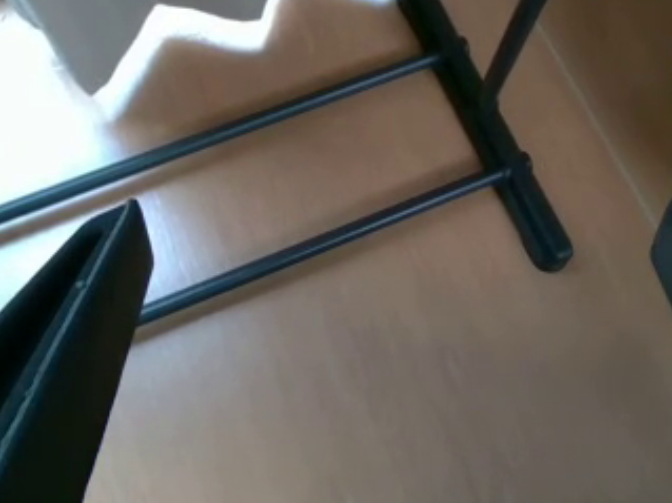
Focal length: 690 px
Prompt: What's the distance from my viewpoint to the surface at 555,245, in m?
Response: Roughly 0.747 m.

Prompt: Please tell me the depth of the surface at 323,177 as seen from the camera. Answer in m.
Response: Its depth is about 0.792 m.

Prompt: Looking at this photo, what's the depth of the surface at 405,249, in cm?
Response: 77.0 cm or so.

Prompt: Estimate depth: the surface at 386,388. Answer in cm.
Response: Approximately 72.2 cm.

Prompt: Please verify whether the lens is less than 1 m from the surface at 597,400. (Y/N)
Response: Y

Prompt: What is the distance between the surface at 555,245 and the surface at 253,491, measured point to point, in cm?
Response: ~41.0 cm

